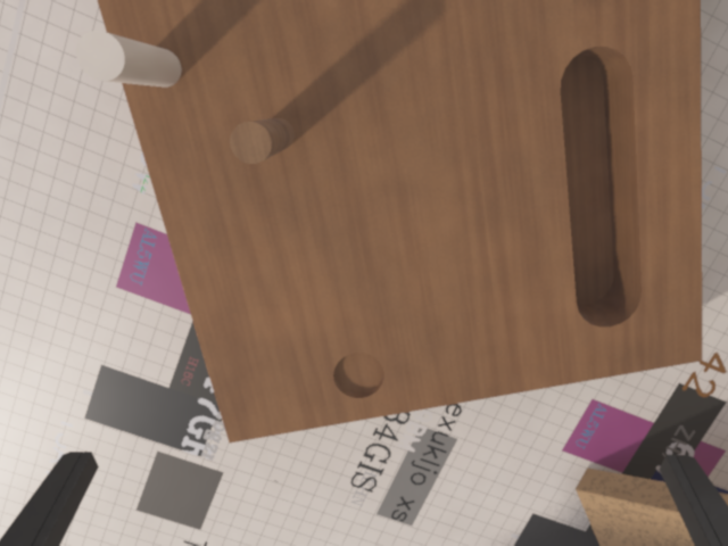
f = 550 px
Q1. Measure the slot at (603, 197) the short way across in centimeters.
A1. 2.7

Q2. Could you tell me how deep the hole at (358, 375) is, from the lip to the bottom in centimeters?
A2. 0.4

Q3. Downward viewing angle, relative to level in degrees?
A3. 73

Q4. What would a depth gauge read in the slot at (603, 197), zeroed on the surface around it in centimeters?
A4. 2.7

